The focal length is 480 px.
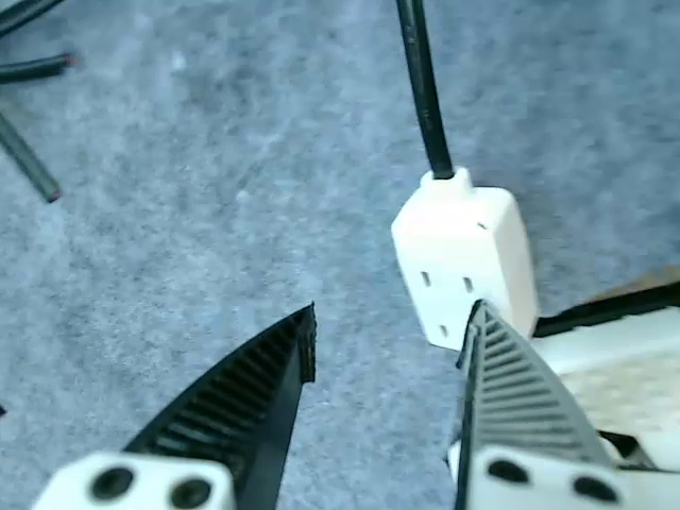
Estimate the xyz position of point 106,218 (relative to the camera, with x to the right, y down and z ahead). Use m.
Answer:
(-0.071, -0.011, 0.148)

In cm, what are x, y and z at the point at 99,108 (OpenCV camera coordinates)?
(-6.7, -4.1, 13.4)

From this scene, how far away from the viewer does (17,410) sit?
18.0cm

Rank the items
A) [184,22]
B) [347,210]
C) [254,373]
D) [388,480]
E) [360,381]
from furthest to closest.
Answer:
[388,480] > [360,381] > [347,210] > [184,22] > [254,373]

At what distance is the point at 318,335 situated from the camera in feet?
0.544

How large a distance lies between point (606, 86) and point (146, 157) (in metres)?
0.130

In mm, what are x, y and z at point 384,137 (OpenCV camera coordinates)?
(13, -34, 137)

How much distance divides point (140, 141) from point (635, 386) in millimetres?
165

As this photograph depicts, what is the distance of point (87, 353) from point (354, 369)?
94 mm

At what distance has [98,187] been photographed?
0.144m

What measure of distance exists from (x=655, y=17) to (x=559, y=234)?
0.062 meters

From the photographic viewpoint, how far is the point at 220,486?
2.88 inches

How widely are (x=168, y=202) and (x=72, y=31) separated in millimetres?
50

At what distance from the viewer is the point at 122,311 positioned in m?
0.162

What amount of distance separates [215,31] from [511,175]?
91 mm

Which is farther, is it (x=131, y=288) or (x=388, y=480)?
(x=388, y=480)

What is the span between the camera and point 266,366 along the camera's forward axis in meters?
0.106

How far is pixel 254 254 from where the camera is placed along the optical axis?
15.3cm

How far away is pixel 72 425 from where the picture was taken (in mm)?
183

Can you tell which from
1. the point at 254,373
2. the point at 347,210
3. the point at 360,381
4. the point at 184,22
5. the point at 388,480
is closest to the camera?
the point at 254,373

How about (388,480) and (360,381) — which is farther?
(388,480)

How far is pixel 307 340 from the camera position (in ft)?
0.396

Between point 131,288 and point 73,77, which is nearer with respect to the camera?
point 73,77
